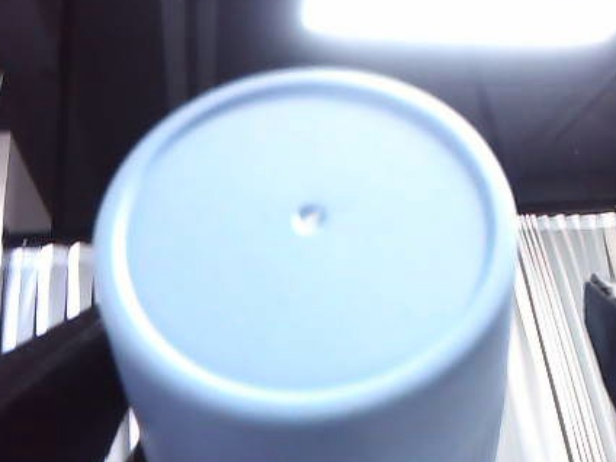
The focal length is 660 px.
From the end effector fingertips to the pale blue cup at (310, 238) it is 4.9cm.
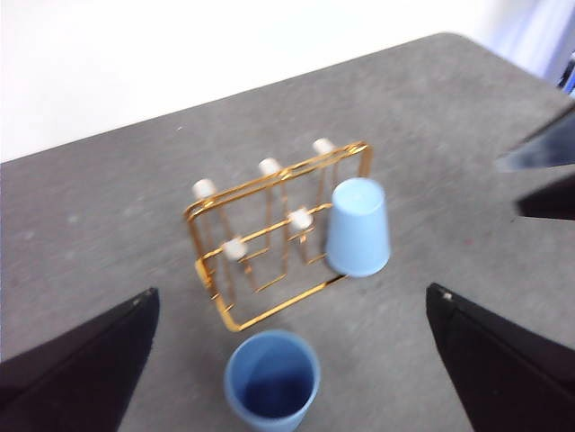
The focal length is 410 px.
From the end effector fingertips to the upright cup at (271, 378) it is 35.1cm.
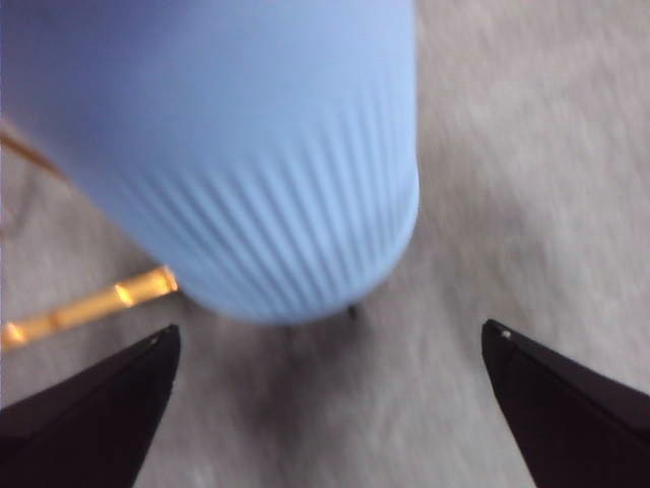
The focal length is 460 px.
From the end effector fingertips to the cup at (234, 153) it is 7.6cm.
